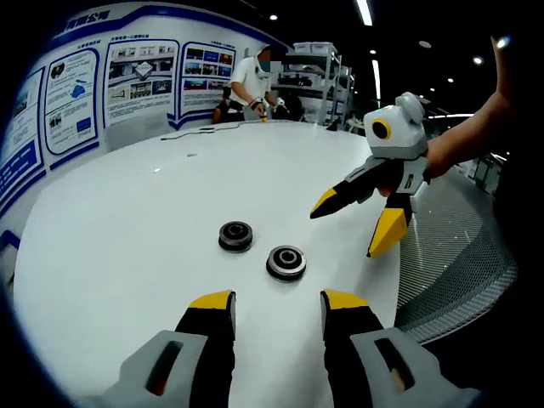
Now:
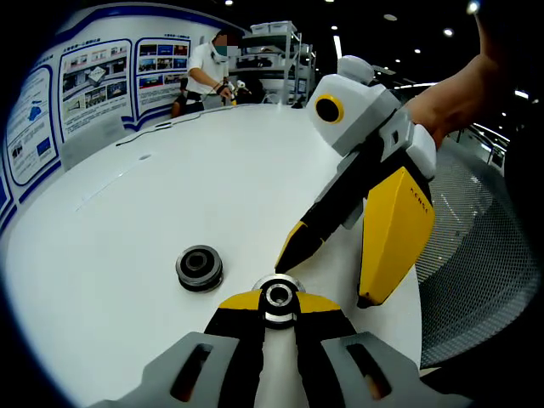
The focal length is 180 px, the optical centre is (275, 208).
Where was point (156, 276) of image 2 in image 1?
[200, 238]
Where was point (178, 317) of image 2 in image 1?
[212, 265]
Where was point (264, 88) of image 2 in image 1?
[303, 107]
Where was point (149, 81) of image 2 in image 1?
[193, 84]
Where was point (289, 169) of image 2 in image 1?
[313, 183]
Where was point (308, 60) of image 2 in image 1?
[346, 83]
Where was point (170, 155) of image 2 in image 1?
[215, 157]
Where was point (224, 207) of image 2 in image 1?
[259, 202]
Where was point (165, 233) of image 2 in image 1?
[210, 212]
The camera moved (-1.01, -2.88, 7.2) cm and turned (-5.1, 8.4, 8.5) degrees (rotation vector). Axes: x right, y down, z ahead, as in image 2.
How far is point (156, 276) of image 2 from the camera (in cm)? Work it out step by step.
Same point in image 1: (200, 238)
Lens distortion: too large to triangulate
Depth: about 13.9 cm
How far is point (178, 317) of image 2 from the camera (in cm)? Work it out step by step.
Same point in image 1: (212, 265)
Lens distortion: too large to triangulate
Depth: about 11.2 cm
